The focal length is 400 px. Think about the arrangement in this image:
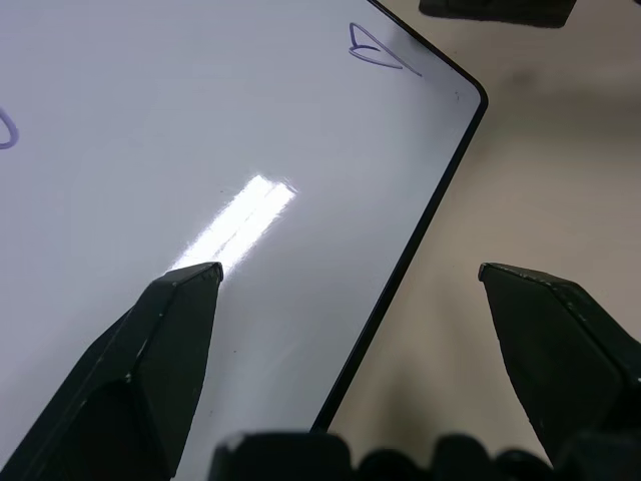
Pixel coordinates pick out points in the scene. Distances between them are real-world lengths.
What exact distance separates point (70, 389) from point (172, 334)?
0.02 meters

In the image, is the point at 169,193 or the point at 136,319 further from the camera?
the point at 169,193

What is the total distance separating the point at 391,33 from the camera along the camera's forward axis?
7.79 inches

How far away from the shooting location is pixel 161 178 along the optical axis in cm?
12.7

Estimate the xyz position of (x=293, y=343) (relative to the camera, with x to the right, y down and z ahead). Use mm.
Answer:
(-8, 31, 121)

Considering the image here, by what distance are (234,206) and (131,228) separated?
33 mm

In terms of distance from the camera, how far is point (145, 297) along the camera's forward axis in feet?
0.24

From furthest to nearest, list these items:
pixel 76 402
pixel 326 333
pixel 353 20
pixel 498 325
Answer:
pixel 353 20 → pixel 326 333 → pixel 498 325 → pixel 76 402

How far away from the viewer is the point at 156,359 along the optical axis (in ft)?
0.21

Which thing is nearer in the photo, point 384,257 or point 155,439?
point 155,439

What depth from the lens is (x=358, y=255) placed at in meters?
0.14

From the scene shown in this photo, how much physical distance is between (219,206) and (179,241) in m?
0.02

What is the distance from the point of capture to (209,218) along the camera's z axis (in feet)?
0.42

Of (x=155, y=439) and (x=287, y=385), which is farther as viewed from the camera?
(x=287, y=385)

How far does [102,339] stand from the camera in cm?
6.4

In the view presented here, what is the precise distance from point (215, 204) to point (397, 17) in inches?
5.93

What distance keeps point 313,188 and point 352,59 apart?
0.08 m

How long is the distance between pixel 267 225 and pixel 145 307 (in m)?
0.07

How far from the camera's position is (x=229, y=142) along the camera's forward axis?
141 mm

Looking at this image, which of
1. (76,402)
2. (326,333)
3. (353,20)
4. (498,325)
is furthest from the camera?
(353,20)

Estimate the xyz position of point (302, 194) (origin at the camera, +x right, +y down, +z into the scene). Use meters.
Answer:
(-0.006, -0.017, 0.144)

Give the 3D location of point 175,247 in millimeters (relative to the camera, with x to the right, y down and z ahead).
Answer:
(-45, 2, 121)

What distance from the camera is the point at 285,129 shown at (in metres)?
0.15
